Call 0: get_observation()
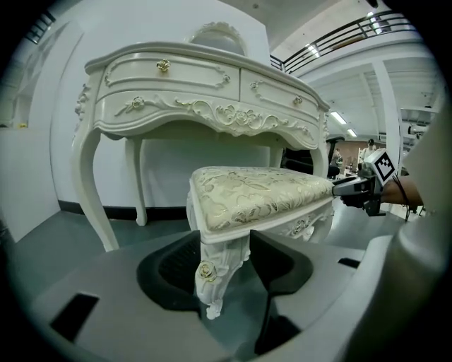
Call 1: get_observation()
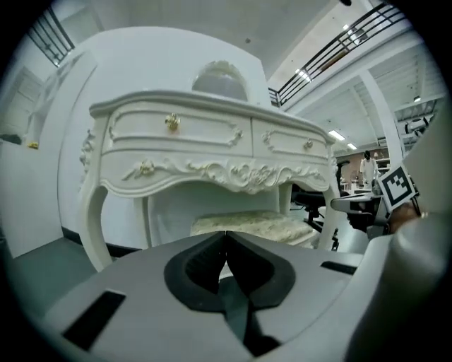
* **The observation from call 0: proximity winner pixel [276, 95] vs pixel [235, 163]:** pixel [276, 95]
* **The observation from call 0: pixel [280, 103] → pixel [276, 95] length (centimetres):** 3.2
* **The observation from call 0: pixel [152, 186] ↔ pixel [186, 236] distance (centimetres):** 69.0
